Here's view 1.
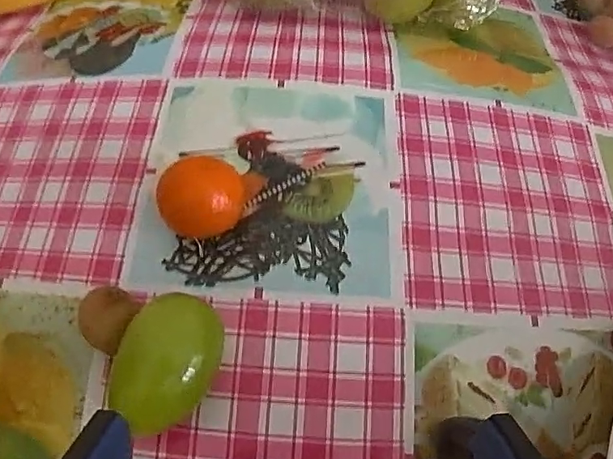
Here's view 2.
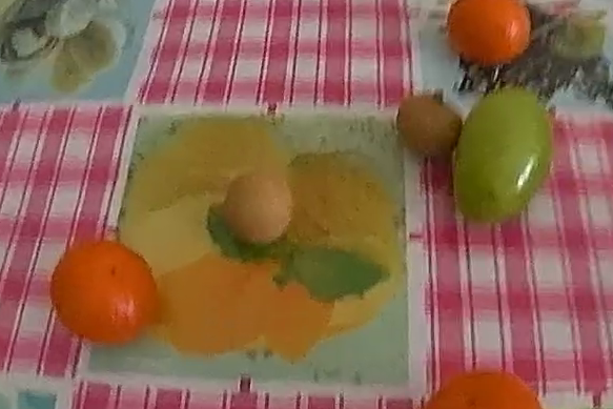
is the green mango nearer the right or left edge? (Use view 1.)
left
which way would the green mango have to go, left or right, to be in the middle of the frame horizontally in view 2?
left
